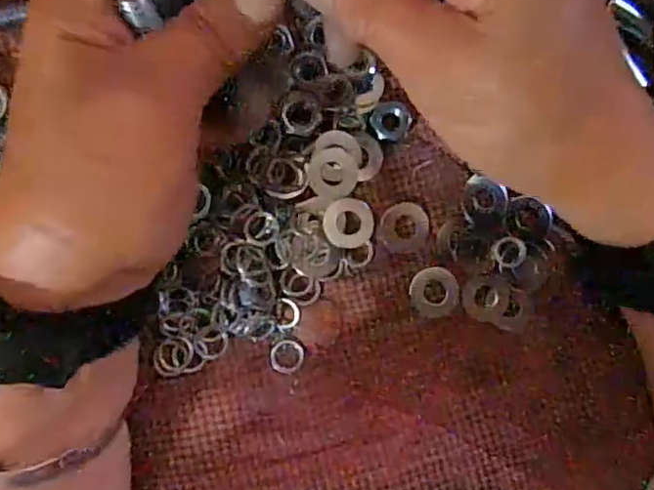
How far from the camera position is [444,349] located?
0.807 feet

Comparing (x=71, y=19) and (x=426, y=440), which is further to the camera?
(x=426, y=440)

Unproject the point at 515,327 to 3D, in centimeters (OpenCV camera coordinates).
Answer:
(8.3, 3.6, 24.5)

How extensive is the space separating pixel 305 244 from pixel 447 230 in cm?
6.2

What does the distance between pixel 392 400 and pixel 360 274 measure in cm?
5.7

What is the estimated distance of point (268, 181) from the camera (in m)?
0.236

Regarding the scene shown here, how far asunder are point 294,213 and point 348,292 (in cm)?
4.1

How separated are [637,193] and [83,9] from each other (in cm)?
16.6

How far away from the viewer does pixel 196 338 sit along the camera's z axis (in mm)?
237

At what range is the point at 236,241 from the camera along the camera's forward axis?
0.232 m

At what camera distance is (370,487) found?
0.812 ft

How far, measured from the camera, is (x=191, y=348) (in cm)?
23.7

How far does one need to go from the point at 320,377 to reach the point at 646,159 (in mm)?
155

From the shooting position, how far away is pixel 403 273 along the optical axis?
0.242 m

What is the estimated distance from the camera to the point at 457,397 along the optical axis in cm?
24.8

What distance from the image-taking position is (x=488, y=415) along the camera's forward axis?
24.9 cm

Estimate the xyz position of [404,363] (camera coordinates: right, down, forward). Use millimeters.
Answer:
(34, 51, 246)

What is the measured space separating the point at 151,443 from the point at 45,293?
3.91 inches

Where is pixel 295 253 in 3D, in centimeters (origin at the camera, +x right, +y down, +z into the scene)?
(-1.3, 0.3, 23.7)

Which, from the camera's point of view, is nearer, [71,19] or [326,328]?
[71,19]
